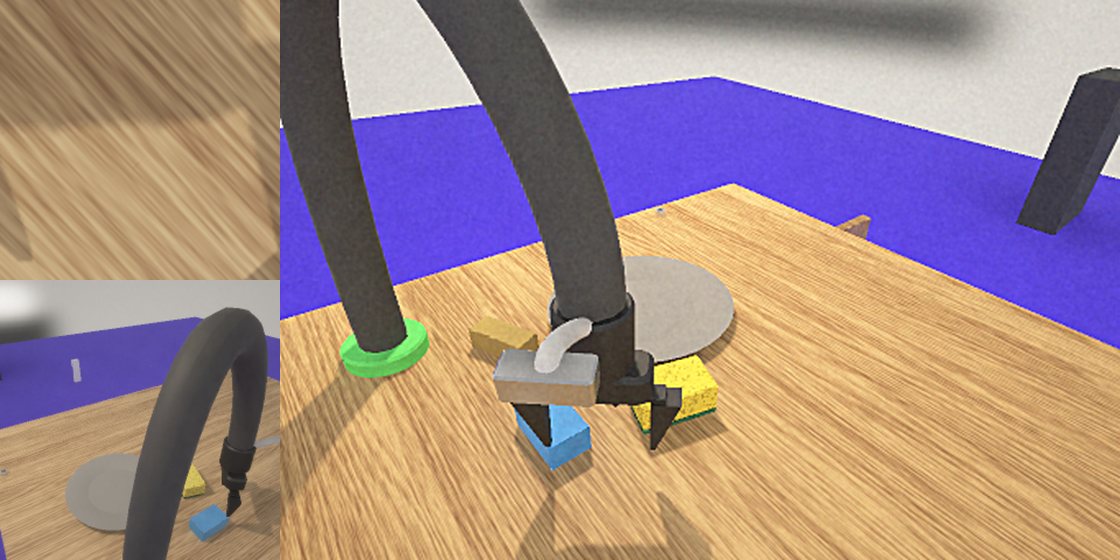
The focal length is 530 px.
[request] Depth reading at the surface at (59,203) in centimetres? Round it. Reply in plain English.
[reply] About 20 cm.
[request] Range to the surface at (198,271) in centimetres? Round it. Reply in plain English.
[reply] It's roughly 20 cm from the lens.
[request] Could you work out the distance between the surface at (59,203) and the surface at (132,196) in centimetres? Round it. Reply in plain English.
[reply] Roughly 3 cm in a straight line.
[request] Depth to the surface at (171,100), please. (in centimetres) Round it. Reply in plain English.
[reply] Close to 19 cm.
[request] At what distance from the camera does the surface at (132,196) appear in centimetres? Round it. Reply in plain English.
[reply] It's roughly 20 cm from the lens.
